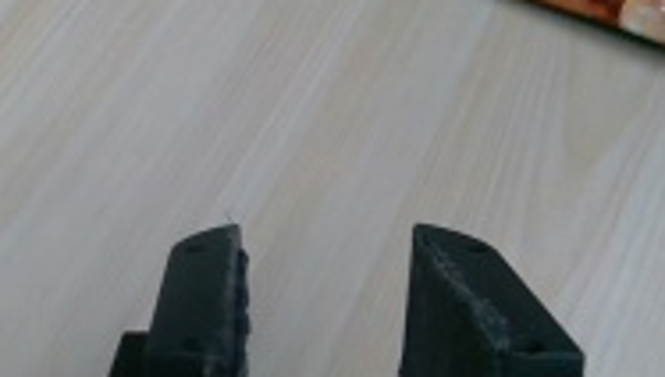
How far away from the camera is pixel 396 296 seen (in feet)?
0.596

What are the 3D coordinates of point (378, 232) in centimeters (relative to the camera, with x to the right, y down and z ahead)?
(1.1, 1.1, 18.9)

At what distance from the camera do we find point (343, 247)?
186 millimetres

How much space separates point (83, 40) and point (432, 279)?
144 millimetres

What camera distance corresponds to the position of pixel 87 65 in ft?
0.663

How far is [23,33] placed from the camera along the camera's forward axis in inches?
8.04

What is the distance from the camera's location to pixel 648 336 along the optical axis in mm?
186

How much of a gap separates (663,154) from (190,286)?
16.2 cm

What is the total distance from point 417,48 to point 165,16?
70 mm

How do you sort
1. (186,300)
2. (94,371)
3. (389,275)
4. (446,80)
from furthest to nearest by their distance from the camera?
(446,80) > (389,275) > (94,371) > (186,300)

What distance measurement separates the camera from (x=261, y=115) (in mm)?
201

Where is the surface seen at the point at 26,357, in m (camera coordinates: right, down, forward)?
(-0.067, 0.037, 0.162)

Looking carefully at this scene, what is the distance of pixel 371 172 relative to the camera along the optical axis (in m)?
0.197

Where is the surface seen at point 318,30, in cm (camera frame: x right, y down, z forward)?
(-0.5, -4.4, 21.8)

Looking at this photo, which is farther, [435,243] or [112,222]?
[112,222]

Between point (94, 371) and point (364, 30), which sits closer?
point (94, 371)

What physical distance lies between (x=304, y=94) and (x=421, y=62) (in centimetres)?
3.5

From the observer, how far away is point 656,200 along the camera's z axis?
0.205 metres

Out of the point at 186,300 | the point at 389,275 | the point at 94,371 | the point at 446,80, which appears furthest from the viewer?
the point at 446,80

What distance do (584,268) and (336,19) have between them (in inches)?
3.71

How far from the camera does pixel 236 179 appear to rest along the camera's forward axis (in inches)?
7.53

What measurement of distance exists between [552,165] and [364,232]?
2.14 inches

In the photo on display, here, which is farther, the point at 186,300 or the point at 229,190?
the point at 229,190
